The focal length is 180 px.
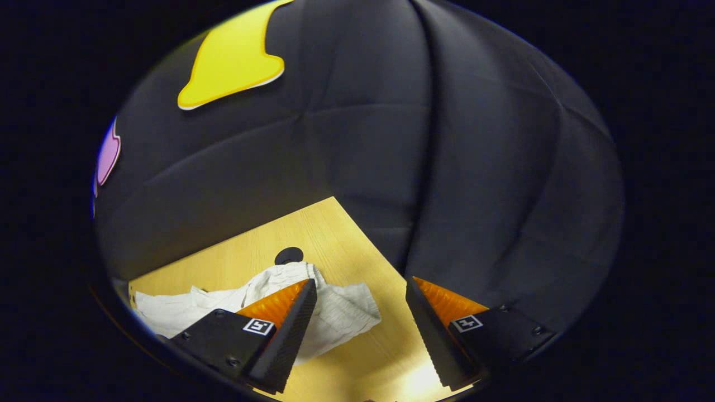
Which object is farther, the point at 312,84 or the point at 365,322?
the point at 312,84

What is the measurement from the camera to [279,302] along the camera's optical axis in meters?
0.098

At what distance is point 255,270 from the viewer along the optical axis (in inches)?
10.13

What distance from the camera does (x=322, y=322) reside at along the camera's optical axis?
166 mm

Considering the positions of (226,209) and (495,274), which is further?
(495,274)

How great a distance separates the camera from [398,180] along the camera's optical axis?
44.1cm

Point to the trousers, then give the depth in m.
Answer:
[341, 312], 0.175 m

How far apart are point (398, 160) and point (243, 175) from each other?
0.338 metres

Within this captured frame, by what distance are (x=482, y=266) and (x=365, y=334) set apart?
430 mm

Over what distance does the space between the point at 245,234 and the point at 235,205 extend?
0.309ft

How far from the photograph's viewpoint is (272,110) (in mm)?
214

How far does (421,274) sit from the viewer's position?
519mm

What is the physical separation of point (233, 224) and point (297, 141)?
0.814 feet

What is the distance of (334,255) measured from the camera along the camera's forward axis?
279 mm

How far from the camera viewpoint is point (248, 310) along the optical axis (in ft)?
0.260

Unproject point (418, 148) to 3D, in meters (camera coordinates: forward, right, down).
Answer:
(0.400, 0.145, -0.157)

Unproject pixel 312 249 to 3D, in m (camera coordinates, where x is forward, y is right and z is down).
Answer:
(0.298, -0.081, 0.087)

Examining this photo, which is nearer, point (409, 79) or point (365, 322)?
point (365, 322)
